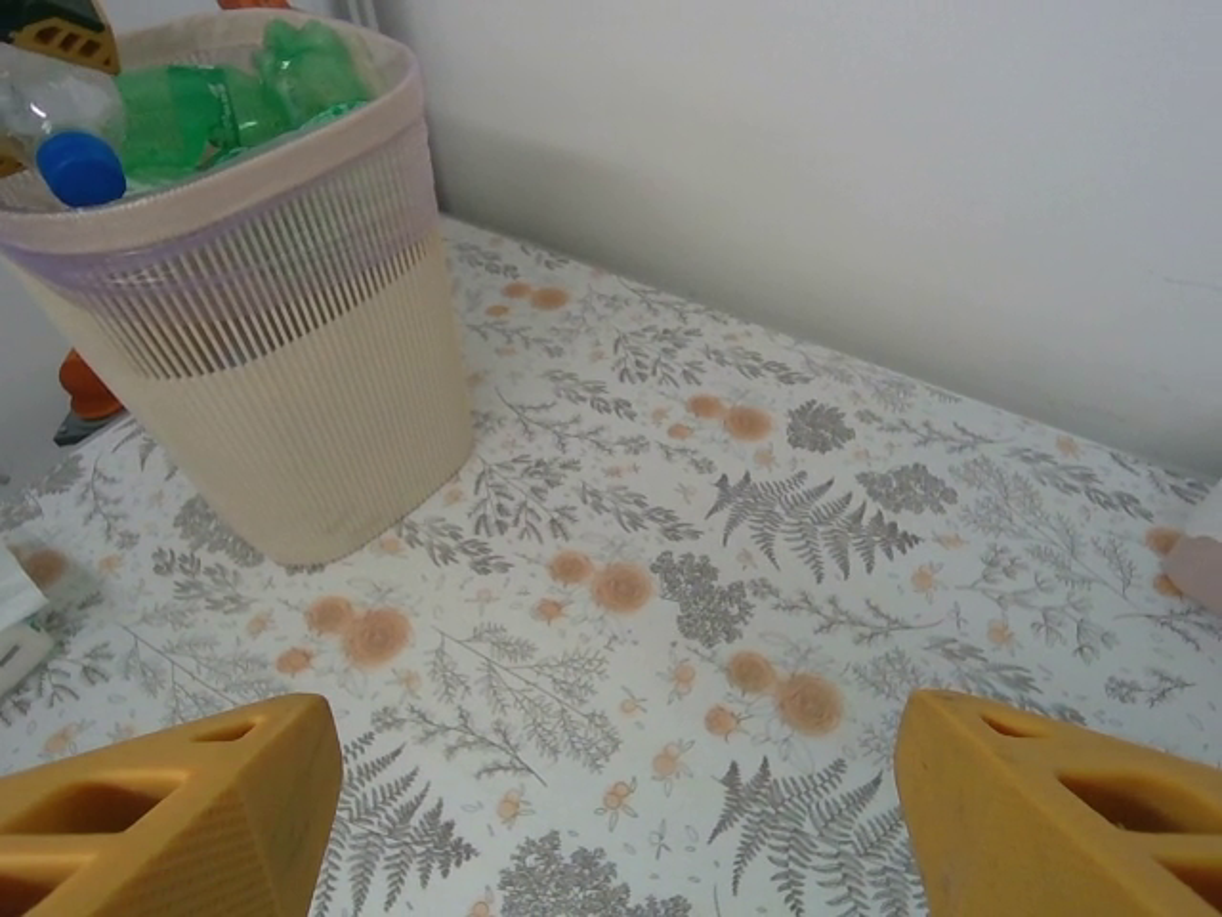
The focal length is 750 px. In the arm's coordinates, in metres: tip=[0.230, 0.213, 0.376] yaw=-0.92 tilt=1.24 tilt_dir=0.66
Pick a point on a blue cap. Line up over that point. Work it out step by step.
Blue cap: at (77, 170)
Where the gripper would land: below the image
Gap right in the image: about -0.240 m
Gap up in the image: about 0.284 m
Image right, in the arm's axes = (cos(yaw), sin(yaw)) = (cos(-0.92), sin(-0.92)) = (0.606, -0.796)
Image up, in the arm's axes = (-sin(yaw), cos(yaw)) = (0.796, 0.606)
Move = gap right * image right + gap up * image up = -0.240 * (0.606, -0.796) + 0.284 * (0.796, 0.606) = (0.081, 0.363) m
New position = tip + move = (0.230, 0.213) + (0.081, 0.363) = (0.311, 0.576) m
Length of the move = sqrt(0.081^2 + 0.363^2) = 0.372 m
Already lined up (within 0.02 m)? 0.372 >= 0.02, so no
